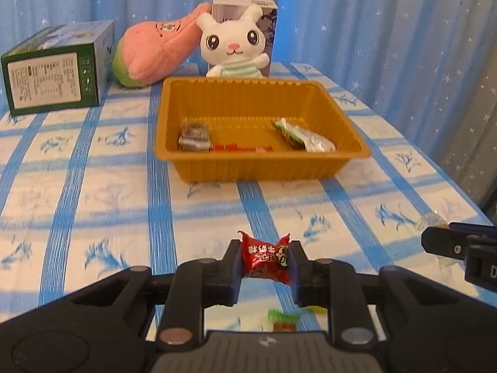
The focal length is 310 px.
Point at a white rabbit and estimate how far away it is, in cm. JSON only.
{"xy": [236, 46], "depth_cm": 52.7}
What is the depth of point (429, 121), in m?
1.028
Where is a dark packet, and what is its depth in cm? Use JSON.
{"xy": [193, 136], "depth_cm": 40.8}
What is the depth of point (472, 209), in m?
0.417
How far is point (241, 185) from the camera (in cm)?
40.2
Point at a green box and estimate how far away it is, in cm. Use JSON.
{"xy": [55, 73], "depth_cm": 44.7}
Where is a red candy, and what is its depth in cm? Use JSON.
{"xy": [266, 259], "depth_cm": 14.1}
